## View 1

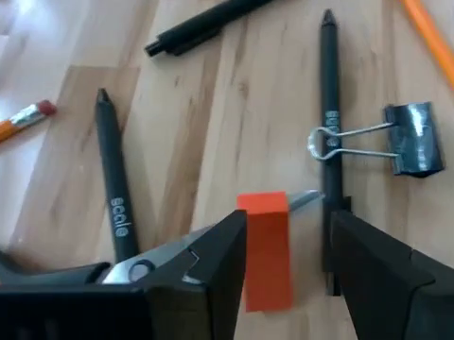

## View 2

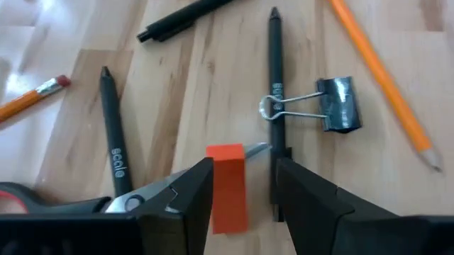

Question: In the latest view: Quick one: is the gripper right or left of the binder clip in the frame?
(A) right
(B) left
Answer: (B)

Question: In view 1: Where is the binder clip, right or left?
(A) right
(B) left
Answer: (A)

